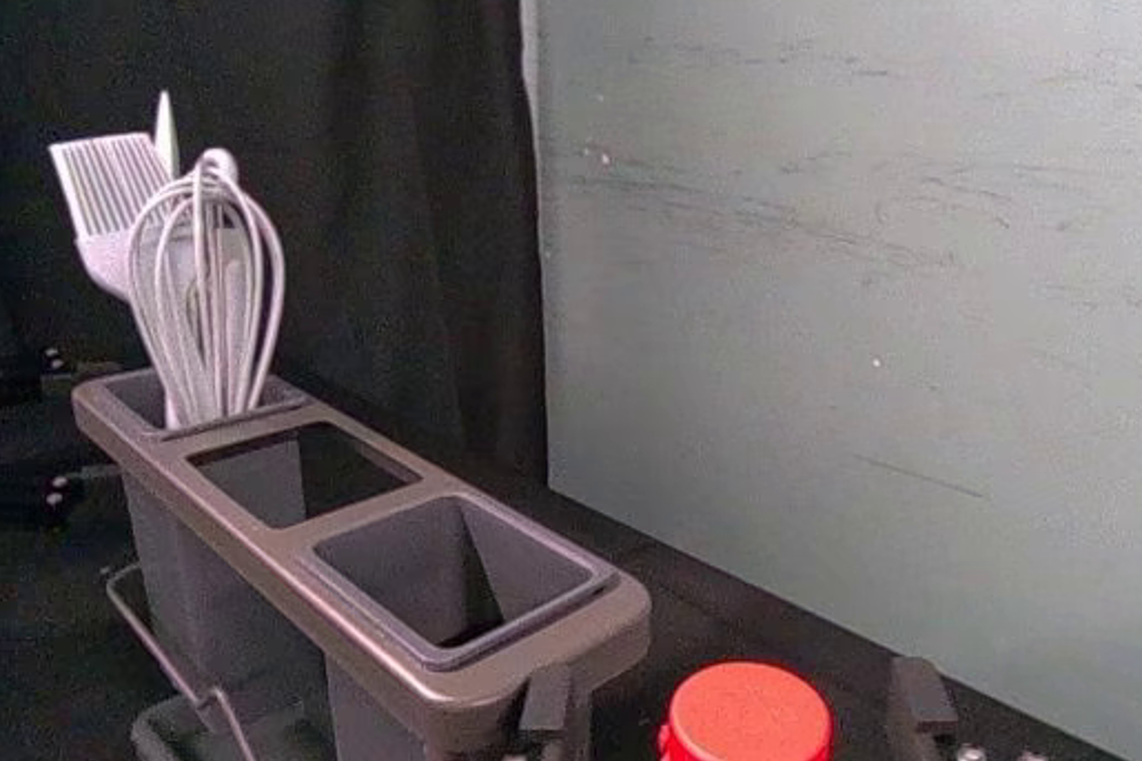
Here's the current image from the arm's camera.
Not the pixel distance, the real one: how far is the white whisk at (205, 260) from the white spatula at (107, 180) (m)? 0.054 m.
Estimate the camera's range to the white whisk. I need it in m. 0.263 m.
